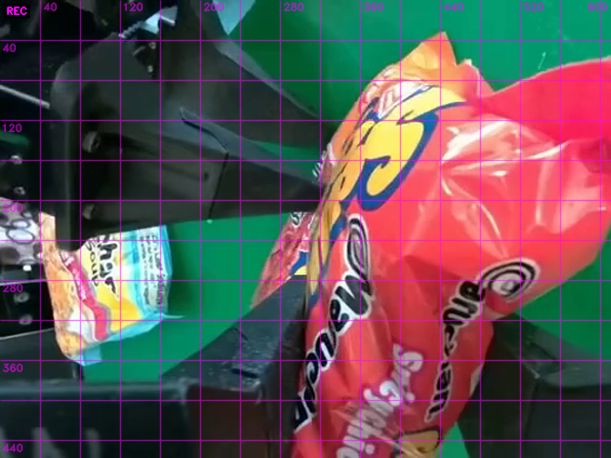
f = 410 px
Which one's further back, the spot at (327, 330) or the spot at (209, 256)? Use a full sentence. Between the spot at (327, 330) and the spot at (209, 256), the more distant from the lens is the spot at (209, 256).
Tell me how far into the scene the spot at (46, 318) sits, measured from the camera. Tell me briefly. The spot at (46, 318) sits 329 millimeters from the camera.
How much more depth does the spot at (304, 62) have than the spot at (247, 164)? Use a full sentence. The spot at (304, 62) is more remote from the camera than the spot at (247, 164) by 55 millimeters.
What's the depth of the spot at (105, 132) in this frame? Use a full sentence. As far as I can tell, the spot at (105, 132) is 118 millimeters from the camera.
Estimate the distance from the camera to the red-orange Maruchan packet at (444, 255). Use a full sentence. Seen from the camera, the red-orange Maruchan packet at (444, 255) lies at a depth of 63 millimeters.
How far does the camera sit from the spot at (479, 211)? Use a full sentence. Relative to the camera, the spot at (479, 211) sits at a depth of 63 millimeters.
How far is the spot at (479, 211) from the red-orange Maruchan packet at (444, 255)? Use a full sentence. The distance separating the spot at (479, 211) and the red-orange Maruchan packet at (444, 255) is roughly 9 millimeters.
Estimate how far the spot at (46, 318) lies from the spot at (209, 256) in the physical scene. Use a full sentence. The direct distance between the spot at (209, 256) and the spot at (46, 318) works out to 183 millimeters.
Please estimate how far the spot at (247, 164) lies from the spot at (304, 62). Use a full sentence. The estimated distance from the spot at (304, 62) to the spot at (247, 164) is 80 millimeters.
